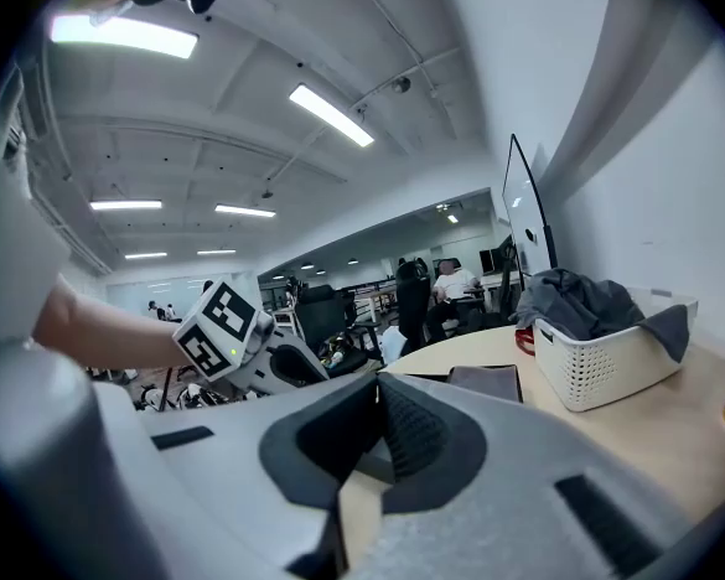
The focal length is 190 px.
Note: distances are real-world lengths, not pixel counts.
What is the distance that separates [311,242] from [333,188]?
1421 mm

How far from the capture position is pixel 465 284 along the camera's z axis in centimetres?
218.6

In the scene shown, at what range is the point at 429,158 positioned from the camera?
2.654 metres

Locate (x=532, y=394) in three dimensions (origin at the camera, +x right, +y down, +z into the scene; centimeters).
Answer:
(35.0, 22.7, 27.7)

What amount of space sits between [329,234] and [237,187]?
2423 mm

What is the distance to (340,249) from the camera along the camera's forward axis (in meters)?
5.045

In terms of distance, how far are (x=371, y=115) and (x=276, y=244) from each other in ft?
14.032

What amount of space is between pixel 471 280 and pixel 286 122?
341.7 centimetres

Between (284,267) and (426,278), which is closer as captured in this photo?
(426,278)

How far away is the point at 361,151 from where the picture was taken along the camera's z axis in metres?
2.970

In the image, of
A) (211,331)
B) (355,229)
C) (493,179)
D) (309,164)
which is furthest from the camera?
(355,229)

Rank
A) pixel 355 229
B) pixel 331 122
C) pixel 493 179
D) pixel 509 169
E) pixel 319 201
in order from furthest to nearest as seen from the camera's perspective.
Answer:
pixel 319 201 → pixel 355 229 → pixel 493 179 → pixel 331 122 → pixel 509 169

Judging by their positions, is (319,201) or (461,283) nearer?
(461,283)

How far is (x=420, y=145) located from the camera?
267.6 centimetres

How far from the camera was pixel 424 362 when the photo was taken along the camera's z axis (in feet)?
1.933

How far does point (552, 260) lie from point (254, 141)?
379.0cm

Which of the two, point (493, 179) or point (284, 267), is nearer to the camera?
point (493, 179)

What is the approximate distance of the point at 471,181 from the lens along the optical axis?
2.338 metres

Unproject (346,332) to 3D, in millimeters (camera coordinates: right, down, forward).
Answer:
(-160, 420, 1824)

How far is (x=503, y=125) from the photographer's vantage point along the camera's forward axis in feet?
3.365

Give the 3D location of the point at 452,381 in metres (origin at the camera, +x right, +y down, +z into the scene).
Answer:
(0.166, 0.173, 0.310)

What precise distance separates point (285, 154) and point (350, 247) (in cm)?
270.4

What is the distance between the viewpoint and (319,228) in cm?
441.5
